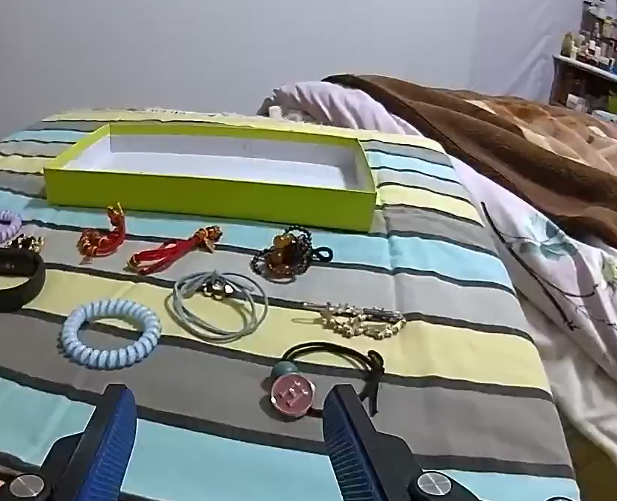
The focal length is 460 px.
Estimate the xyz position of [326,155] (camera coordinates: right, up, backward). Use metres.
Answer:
(0.021, 0.101, -0.484)

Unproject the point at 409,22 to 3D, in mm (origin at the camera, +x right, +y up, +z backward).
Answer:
(434, 901, -1650)

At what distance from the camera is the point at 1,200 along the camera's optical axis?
35.5cm

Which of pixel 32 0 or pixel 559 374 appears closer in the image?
pixel 559 374

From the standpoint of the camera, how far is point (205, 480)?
0.162 m

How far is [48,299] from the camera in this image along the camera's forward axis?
0.813 ft

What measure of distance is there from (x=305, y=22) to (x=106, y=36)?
680 millimetres

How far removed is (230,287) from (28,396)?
137mm

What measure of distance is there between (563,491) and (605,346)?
0.307 meters

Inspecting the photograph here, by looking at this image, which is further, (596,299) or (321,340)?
(596,299)

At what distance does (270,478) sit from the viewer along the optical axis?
168mm

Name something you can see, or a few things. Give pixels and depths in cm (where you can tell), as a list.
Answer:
- blue coil tie (110,334)
- small pearl clip (357,319): 26.9 cm
- pink-buttoned hair tie (303,386)

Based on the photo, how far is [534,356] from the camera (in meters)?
0.258

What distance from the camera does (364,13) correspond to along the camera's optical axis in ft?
5.107

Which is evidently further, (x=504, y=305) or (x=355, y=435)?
(x=504, y=305)

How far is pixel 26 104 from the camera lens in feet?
4.011

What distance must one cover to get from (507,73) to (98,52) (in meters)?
1.808

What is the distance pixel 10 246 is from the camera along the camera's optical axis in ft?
0.927
